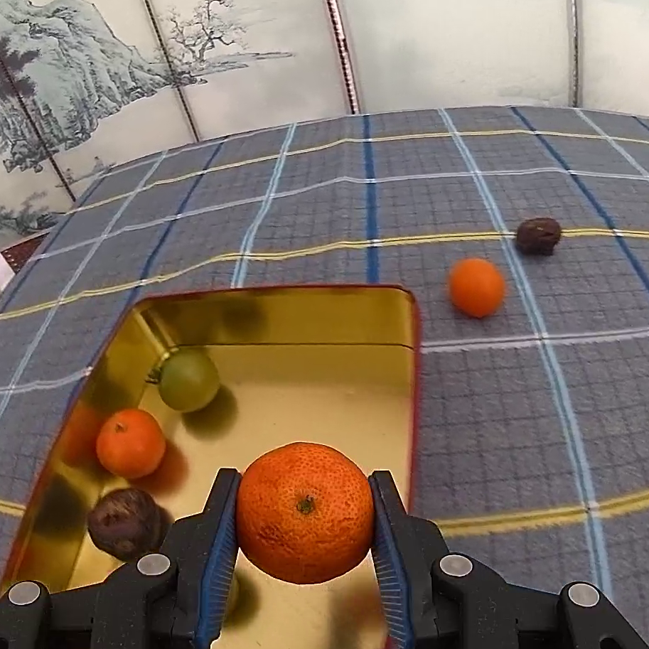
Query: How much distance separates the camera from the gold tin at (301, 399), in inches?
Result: Approx. 9.8 in
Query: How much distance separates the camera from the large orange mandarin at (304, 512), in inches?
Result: Approx. 3.6 in
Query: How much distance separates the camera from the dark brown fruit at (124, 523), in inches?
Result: Approx. 7.6 in
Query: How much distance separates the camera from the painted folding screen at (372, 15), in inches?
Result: Approx. 24.8 in
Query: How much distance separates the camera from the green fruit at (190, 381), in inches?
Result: Approx. 9.4 in
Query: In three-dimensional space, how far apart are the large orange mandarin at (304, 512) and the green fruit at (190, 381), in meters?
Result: Approx. 0.162 m
